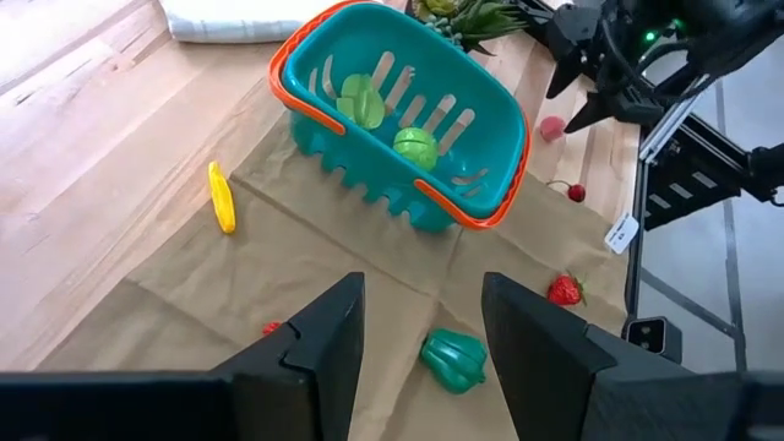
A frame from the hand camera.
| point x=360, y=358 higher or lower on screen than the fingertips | lower |
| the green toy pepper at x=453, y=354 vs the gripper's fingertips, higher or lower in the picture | lower |
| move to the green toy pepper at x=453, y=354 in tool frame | right: 2in, down: 6in and forward: 7in |
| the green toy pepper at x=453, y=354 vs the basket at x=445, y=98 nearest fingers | the green toy pepper |
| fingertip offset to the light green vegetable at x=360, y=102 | left: 2in, up: 1in and forward: 12in |
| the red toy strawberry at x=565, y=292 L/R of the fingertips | right |
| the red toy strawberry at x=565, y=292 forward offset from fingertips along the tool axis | 11in |
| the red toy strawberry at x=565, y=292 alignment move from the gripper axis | right: 7in and down: 6in |
